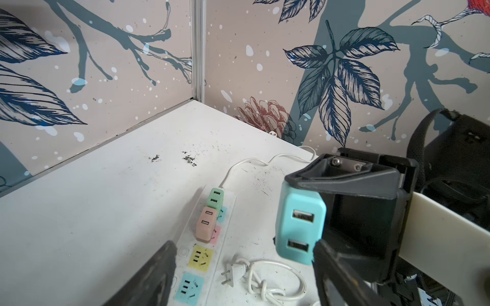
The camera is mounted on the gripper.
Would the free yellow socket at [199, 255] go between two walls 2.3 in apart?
yes

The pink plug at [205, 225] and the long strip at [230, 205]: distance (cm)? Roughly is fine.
I'd say 9 cm.

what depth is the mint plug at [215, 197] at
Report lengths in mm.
Looks like 333 mm.

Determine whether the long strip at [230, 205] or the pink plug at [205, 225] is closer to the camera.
the pink plug

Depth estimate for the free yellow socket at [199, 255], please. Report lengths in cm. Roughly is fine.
About 30 cm from the camera.

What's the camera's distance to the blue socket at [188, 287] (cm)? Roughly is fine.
I'd estimate 26 cm.

